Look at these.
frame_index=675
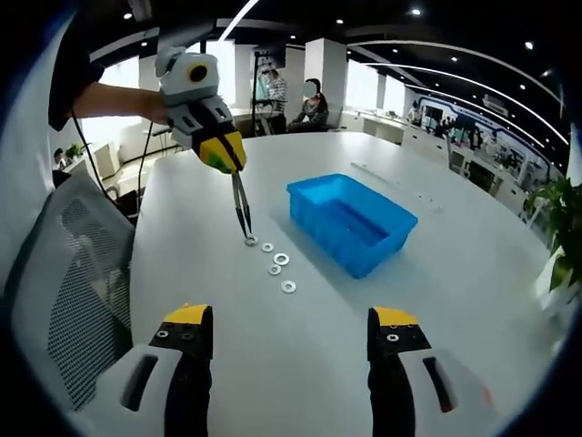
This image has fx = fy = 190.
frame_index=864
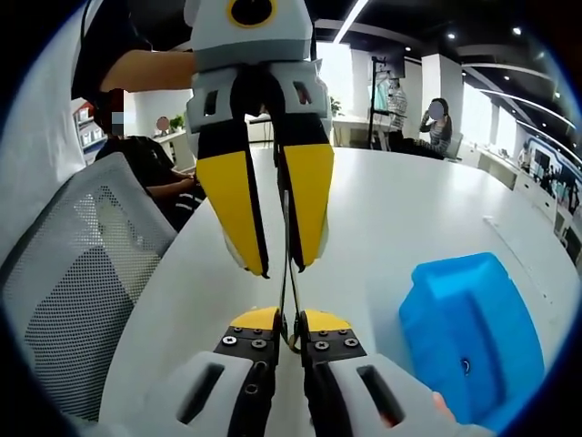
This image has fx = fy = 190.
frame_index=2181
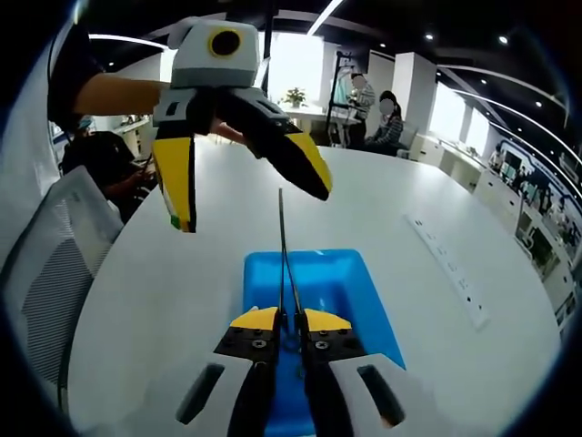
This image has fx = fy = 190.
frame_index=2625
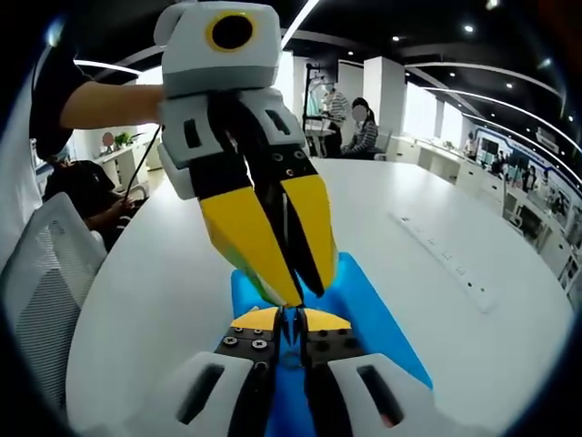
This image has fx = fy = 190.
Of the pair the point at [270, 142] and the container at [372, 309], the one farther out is the container at [372, 309].
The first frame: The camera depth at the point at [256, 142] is 71.8 centimetres.
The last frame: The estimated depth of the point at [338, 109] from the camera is 210.7 centimetres.
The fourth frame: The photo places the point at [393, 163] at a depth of 81.0 centimetres.
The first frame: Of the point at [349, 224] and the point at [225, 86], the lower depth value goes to the point at [349, 224].
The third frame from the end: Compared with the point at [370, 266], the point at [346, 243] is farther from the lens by 3.4 centimetres.
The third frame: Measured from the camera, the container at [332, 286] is 21.9 centimetres away.
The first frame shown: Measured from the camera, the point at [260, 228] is 28.1 centimetres away.
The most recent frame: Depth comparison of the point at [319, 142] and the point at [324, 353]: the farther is the point at [319, 142].
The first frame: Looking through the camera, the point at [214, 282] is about 20.1 centimetres away.
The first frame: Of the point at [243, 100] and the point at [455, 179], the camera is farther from the point at [243, 100].
